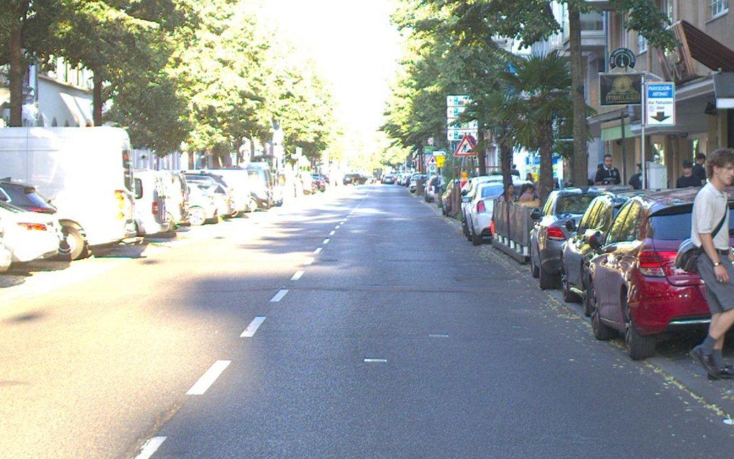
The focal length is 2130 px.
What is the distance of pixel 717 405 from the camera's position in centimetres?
1529

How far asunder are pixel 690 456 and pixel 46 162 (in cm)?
3066

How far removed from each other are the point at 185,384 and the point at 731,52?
92.7 feet

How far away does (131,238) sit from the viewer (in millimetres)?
42127

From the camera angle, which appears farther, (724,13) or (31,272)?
(724,13)

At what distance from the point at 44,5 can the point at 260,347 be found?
26.6 metres

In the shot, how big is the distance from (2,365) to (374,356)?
3270 mm

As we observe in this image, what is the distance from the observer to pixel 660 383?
16.9 meters

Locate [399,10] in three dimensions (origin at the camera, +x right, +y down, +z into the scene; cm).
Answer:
(110, -742, 7253)

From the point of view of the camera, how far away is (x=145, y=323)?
23351mm

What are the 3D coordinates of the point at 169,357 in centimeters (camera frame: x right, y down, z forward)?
(-174, 113, 1882)

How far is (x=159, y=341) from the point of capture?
807 inches

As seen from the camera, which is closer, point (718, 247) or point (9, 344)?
point (718, 247)

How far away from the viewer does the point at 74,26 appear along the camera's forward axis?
4242 cm

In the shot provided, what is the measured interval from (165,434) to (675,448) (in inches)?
121

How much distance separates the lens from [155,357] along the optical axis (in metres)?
18.9

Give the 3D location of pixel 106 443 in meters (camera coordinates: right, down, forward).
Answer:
(-1.53, 1.25, 12.52)

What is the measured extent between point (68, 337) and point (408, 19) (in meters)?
52.3

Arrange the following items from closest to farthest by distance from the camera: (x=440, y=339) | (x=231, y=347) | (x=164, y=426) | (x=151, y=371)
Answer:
(x=164, y=426)
(x=151, y=371)
(x=231, y=347)
(x=440, y=339)

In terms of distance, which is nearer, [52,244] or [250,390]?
[250,390]

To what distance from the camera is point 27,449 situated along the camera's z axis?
12.3 metres

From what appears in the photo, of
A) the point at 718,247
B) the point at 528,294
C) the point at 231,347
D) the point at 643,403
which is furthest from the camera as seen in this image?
the point at 528,294

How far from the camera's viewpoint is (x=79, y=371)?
17559 mm
